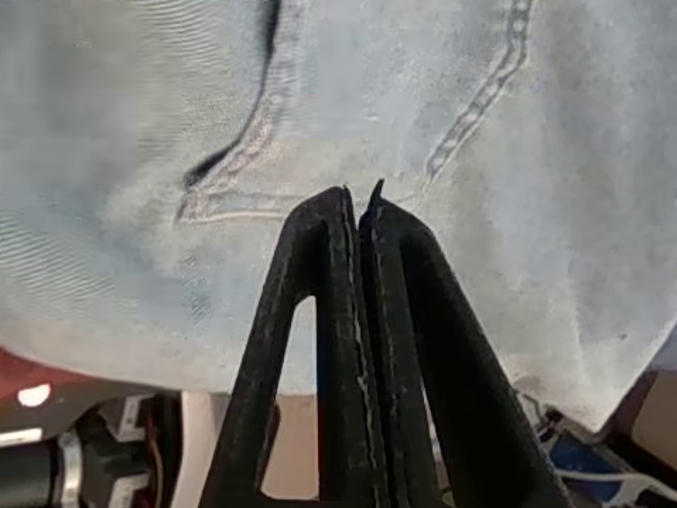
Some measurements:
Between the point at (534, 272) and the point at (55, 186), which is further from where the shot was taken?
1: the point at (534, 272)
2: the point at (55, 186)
1
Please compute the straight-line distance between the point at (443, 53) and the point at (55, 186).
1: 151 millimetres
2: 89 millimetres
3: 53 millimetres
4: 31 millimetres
1
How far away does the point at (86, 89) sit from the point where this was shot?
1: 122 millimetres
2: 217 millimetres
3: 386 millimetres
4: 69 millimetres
2
